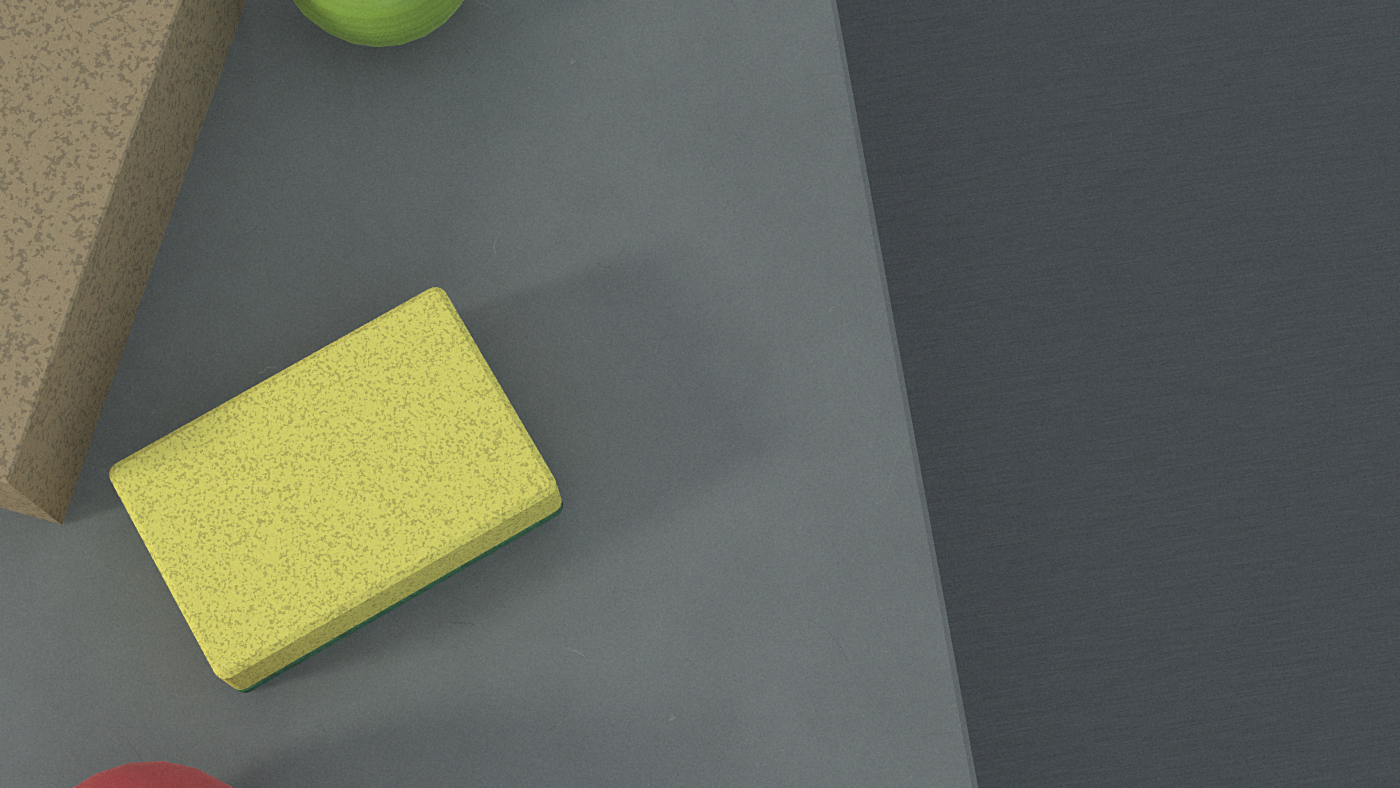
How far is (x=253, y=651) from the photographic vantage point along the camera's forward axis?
2.406ft

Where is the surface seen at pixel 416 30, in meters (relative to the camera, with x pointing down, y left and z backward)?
(-0.113, 0.088, -0.786)

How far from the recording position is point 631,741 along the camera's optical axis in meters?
0.759

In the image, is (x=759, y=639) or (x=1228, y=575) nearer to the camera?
(x=759, y=639)

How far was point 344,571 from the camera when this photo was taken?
0.739m

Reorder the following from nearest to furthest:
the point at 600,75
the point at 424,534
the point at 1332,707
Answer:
1. the point at 424,534
2. the point at 600,75
3. the point at 1332,707

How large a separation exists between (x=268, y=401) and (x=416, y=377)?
1.74 inches

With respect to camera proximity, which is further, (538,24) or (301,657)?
(538,24)

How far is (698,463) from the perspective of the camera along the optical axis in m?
0.780

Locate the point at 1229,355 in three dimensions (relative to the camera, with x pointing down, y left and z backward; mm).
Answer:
(-22, -307, -1473)

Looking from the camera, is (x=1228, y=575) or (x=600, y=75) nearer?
(x=600, y=75)

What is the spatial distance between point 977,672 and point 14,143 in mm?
806

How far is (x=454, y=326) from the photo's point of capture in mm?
757

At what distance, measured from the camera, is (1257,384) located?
4.817 ft

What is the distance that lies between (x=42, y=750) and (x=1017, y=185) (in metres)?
0.865

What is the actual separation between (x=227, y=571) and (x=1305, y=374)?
0.880m

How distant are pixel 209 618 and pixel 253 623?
1.3cm

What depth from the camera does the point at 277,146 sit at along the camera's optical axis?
807 mm

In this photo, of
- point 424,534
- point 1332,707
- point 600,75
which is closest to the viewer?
point 424,534

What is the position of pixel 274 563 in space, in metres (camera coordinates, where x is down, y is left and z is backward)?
(0.049, 0.124, -0.740)

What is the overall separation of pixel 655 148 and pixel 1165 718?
0.722m

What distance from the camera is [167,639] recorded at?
76.8 centimetres

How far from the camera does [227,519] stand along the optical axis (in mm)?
743
